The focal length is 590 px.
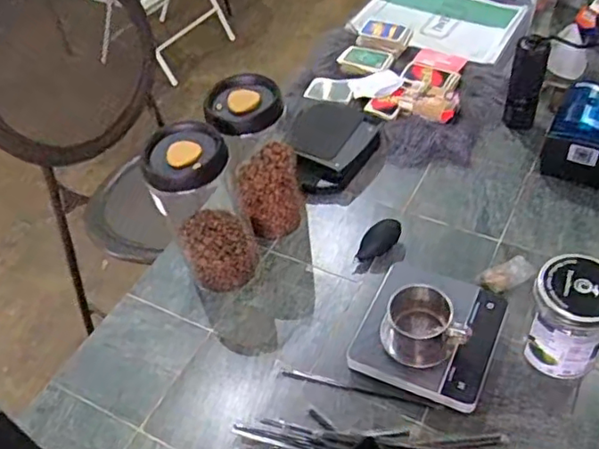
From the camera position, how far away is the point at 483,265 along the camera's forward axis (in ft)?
2.669

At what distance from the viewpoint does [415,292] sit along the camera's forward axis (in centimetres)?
71.7

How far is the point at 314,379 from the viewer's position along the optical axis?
0.734 meters

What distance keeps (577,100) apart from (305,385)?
0.582 m

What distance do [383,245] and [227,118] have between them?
27.7cm

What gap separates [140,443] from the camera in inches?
28.07

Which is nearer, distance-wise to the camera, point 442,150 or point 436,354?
point 436,354

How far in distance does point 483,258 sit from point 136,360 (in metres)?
0.490

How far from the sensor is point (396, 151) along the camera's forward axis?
966mm

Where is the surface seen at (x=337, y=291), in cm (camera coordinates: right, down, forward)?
(5.3, 9.4, 82.6)

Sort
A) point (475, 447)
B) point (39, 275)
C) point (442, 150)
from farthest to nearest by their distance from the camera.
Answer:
point (39, 275), point (442, 150), point (475, 447)

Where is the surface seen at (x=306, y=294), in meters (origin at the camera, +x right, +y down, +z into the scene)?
(0.010, 0.097, 0.825)

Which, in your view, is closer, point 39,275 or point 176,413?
point 176,413

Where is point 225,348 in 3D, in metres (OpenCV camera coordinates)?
(-0.095, 0.162, 0.780)

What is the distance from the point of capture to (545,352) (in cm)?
66.8

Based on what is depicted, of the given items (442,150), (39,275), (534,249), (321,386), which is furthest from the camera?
(39,275)

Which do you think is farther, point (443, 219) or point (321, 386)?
point (443, 219)

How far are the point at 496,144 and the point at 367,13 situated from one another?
43.6cm

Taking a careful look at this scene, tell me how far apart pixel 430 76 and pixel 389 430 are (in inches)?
26.24

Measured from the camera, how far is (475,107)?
1.028 meters

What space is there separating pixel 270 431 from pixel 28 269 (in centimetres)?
199.1

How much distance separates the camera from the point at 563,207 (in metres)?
0.887

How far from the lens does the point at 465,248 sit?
84.1 centimetres
